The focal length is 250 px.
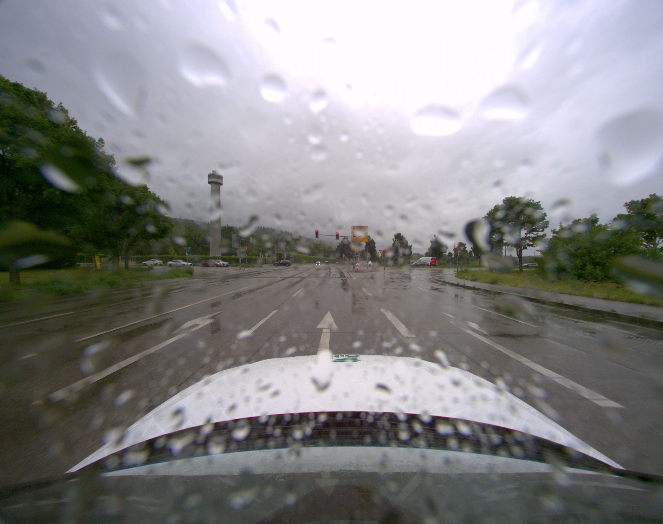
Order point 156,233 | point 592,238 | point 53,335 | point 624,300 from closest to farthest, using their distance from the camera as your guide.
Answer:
point 53,335 < point 624,300 < point 592,238 < point 156,233

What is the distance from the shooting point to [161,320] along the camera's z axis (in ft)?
20.9

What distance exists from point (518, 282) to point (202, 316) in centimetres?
1673

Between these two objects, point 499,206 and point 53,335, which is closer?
point 53,335

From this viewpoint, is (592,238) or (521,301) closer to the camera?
(521,301)

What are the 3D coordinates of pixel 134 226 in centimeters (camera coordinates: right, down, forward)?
(-1899, -317, 2337)

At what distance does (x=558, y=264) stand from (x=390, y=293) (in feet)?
65.7

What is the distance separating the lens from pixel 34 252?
36.9m

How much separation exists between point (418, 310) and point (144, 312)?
8.44 m

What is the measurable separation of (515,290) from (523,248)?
78.3ft

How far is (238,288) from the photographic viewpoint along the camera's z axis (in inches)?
539

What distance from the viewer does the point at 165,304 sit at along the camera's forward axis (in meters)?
9.03

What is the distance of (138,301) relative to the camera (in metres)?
9.67

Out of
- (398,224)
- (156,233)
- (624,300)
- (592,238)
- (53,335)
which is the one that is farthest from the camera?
(398,224)

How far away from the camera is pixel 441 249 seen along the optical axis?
67716 millimetres

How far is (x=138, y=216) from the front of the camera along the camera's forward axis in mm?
22324

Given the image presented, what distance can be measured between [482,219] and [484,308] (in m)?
29.2

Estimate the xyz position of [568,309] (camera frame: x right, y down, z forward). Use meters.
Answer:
(8.01, 1.66, 8.57)

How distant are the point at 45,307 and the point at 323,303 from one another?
1137 centimetres

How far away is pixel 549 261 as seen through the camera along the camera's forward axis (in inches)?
939

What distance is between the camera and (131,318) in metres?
6.71

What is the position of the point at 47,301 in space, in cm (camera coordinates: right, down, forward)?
(-1147, 160, 987)

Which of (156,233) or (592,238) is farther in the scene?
(156,233)
